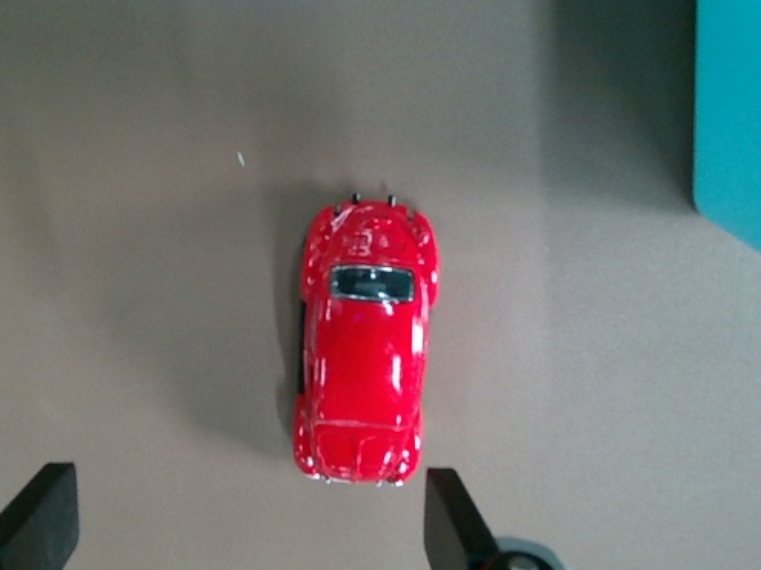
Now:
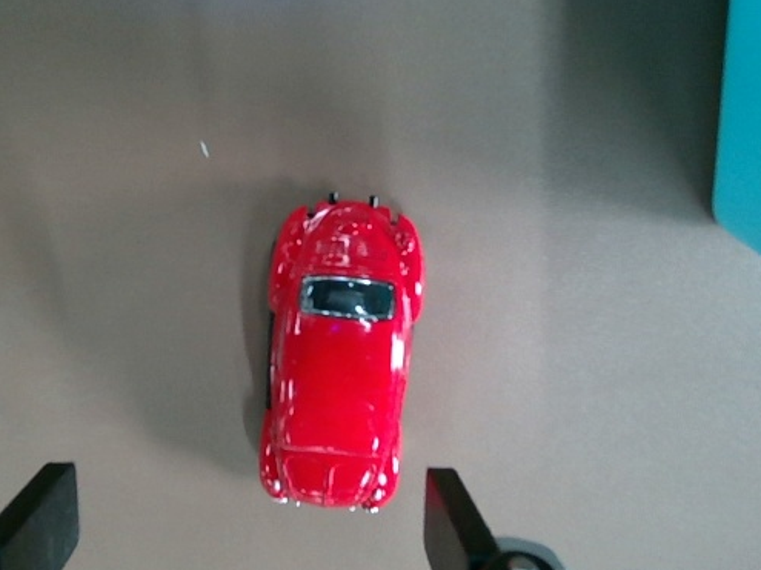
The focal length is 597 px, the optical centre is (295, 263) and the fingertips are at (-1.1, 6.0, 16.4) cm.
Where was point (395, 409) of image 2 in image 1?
[417, 384]
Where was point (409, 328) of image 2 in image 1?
[427, 311]
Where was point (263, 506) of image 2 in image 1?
[295, 485]
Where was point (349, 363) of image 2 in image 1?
[374, 343]
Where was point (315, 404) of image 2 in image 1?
[346, 381]
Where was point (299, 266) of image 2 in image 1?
[327, 258]
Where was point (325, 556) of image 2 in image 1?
[353, 534]
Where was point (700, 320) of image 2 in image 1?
[689, 301]
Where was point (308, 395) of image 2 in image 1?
[339, 373]
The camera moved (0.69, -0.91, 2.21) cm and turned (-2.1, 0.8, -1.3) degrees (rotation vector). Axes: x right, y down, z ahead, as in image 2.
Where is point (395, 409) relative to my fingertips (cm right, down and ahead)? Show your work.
Same point in image 1: (417, 384)
Lens distortion: small
Without the rotation = (417, 384) rotated by (2.1, -0.8, 1.3) degrees = (405, 364)
Parallax in y = 364 - 409 = -45 px
Pixels from centre = 364 - 263 = 101 px
Depth = (focal length · move down - pixels from centre · move ahead) / parallax = (597 · (-0.91) - 101 · 2.21) / (-45) = (-543.27 - 223.21) / (-45) = -766.48 / (-45) = 17.0 cm
Right of the camera = (x - centre x) · depth / focal length = (395 - 295) · 17.0 / 597 = 2.8 cm
Down from the camera = (y - centre y) · depth / focal length = (409 - 263) · 17.0 / 597 = 4.2 cm
Offset = (right, down, depth) - fingertips = (2.8, 4.2, 17.0) - (-1.1, 6.0, 16.4) = (3.9, -1.8, 0.6) cm
Between the fingers? maybe
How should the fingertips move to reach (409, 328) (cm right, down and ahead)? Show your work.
Same point in image 1: (427, 311)
Lens distortion: small
Without the rotation = (427, 311) rotated by (2.1, -0.8, 1.3) degrees = (417, 292)
Parallax in y = 292 - 328 = -36 px
Pixels from centre = 292 - 263 = 29 px
Depth = (focal length · move down - pixels from centre · move ahead) / parallax = (597 · (-0.91) - 29 · 2.21) / (-36) = (-543.27 - 64.09) / (-36) = -607.36 / (-36) = 16.9 cm
Right of the camera = (x - centre x) · depth / focal length = (409 - 295) · 16.9 / 597 = 3.2 cm
Down from the camera = (y - centre y) · depth / focal length = (328 - 263) · 16.9 / 597 = 1.8 cm
Offset = (right, down, depth) - fingertips = (3.2, 1.8, 16.9) - (-1.1, 6.0, 16.4) = (4.3, -4.2, 0.5) cm
Between the fingers? no
